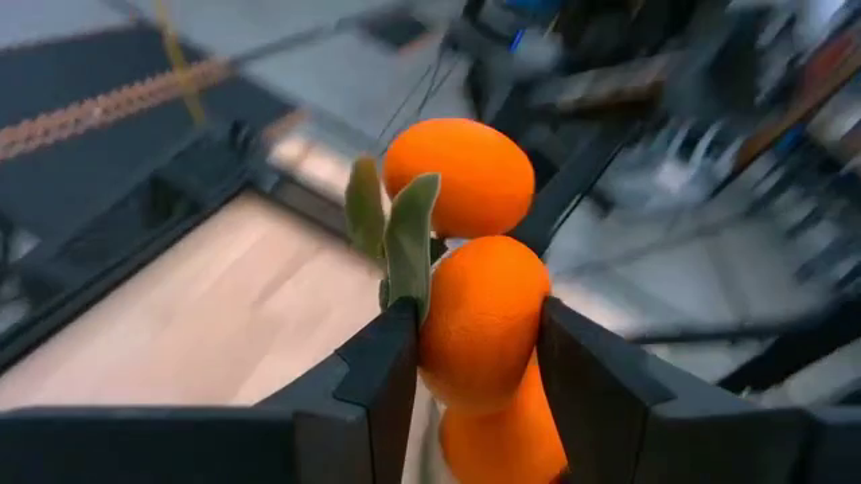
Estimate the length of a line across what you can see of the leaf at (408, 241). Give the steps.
Physical size ≈ 2.7 cm
Edge pixels: (404, 296), (414, 179)
Apparent size = √((414 - 404)² + (296 - 179)²) = 117 px
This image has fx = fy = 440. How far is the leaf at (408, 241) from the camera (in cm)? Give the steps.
Depth = focal length · physical size / apparent size = 440 · 2.7 / 117 = 10.2 cm
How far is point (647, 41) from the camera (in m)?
0.239
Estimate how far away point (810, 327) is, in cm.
50.7
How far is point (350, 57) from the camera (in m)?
3.161
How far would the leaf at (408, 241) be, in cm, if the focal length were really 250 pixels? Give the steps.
Depth = focal length · physical size / apparent size = 250 · 2.7 / 117 = 5.8 cm
